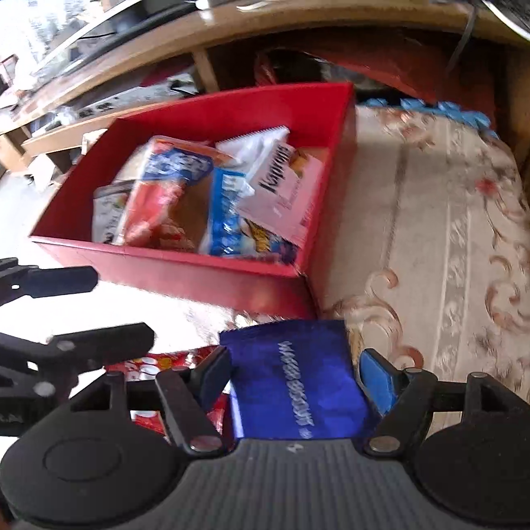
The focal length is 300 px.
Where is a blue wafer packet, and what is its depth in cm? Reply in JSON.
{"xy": [295, 387], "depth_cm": 12.9}
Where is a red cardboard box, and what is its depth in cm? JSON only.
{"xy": [317, 113], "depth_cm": 24.2}
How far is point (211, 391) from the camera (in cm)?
10.2
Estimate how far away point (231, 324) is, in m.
0.207
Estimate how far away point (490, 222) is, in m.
0.197
